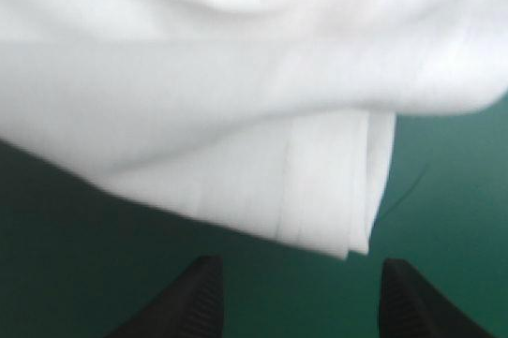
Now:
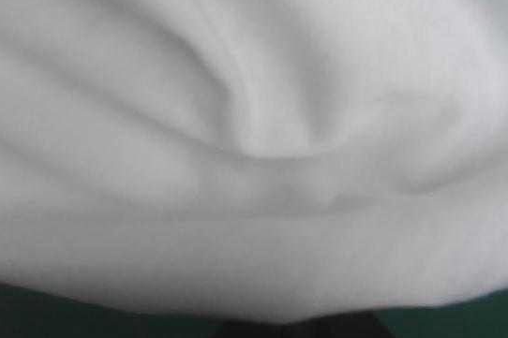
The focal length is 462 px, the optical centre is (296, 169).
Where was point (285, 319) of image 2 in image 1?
on the gripper
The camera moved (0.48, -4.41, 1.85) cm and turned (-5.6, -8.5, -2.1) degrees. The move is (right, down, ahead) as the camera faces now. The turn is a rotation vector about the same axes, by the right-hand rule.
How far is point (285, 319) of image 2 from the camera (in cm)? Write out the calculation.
Same point in image 1: it moves with the camera, so can't triangulate
Depth: about 9.2 cm
